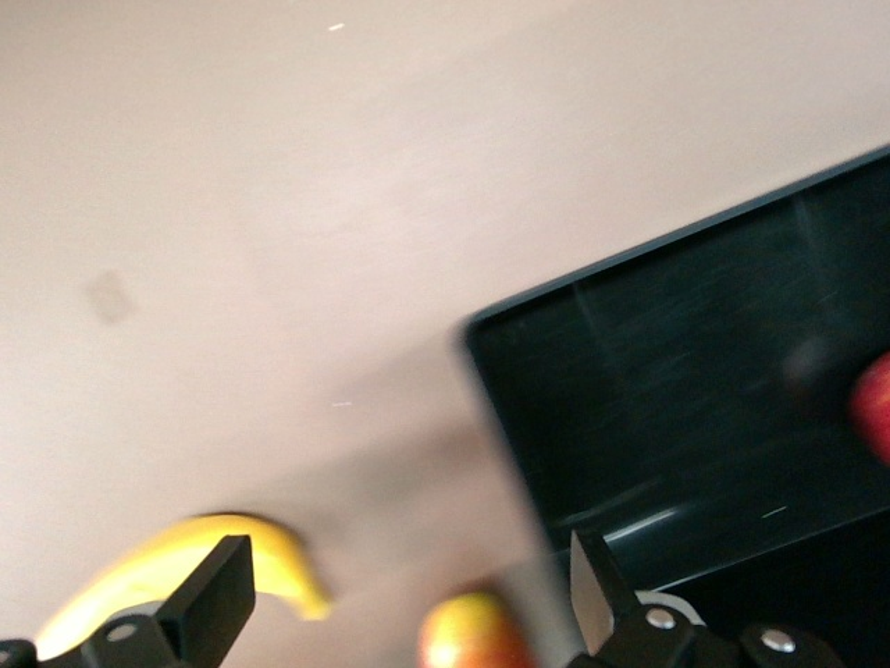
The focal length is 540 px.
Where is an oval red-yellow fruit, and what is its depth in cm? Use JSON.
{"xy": [470, 632], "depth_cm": 32.5}
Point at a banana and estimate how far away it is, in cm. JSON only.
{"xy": [146, 576], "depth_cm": 32.9}
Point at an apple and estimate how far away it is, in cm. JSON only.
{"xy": [869, 400], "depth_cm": 32.7}
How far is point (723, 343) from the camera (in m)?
0.336
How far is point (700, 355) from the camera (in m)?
0.338
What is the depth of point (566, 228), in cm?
33.0
